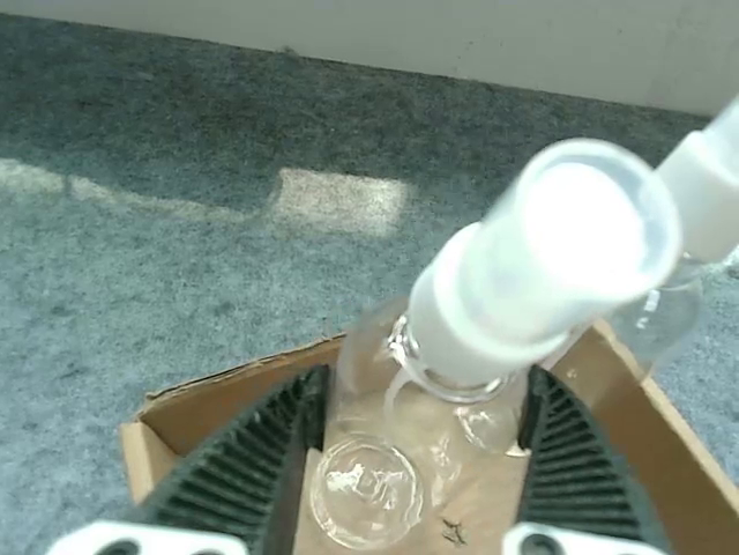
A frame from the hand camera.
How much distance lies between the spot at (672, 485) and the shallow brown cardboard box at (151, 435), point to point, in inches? The distance is about 6.2 in.
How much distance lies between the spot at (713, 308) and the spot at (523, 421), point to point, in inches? The distance is about 7.5 in.
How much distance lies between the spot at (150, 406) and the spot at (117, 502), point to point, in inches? The distance is about 1.8 in.
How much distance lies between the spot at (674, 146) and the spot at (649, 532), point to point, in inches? The distance is about 11.8 in.
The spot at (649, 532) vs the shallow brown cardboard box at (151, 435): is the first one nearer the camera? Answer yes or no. yes
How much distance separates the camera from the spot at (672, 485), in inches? Around 6.5 in.
